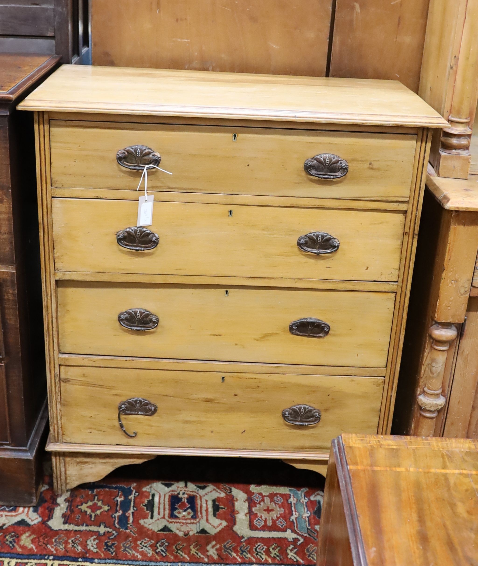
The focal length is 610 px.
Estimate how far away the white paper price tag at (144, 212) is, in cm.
158.2
